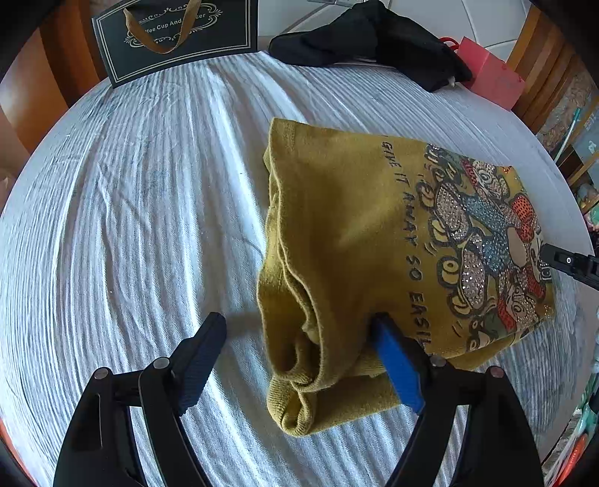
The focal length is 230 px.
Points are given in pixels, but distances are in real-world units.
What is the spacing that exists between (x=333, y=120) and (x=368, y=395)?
0.22 m

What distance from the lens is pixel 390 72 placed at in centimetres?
27.7

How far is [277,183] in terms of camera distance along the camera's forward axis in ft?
0.39

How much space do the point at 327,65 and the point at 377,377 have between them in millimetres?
376

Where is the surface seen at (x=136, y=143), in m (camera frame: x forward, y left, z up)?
(0.168, 0.162, 0.112)

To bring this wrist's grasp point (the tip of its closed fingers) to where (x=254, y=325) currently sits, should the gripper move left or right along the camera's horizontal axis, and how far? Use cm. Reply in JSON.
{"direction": "left", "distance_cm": 2.3}

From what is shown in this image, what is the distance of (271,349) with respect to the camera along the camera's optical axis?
9.0 centimetres

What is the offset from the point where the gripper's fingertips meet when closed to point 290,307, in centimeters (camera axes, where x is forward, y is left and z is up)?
(-3.3, 0.3, 1.2)

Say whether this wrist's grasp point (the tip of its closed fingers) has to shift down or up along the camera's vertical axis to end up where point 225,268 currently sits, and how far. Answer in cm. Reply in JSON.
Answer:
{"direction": "up", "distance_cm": 2.7}

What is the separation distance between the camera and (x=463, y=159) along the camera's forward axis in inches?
6.08

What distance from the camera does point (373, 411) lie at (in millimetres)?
90

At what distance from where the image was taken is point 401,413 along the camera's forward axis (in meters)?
0.10

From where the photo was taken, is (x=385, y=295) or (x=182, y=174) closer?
(x=385, y=295)

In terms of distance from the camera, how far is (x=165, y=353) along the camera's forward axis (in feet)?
0.35

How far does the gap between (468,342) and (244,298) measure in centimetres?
13.2

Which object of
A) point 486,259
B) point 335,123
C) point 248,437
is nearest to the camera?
point 248,437

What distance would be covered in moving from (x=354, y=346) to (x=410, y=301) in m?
0.04

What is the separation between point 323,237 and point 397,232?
42mm

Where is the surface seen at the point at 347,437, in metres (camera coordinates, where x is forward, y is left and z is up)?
(0.095, -0.027, -0.101)

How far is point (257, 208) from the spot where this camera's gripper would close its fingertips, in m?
0.07

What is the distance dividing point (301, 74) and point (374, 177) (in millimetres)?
214

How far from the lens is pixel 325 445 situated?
92 mm

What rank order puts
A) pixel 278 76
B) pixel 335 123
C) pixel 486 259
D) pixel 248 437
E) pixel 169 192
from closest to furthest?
pixel 248 437 < pixel 486 259 < pixel 169 192 < pixel 335 123 < pixel 278 76

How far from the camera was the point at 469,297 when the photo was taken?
0.349 feet

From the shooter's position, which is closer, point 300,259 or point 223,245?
point 300,259

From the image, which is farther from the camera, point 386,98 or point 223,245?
point 386,98

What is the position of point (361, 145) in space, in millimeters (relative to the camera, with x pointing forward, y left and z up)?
(143, -44, 76)
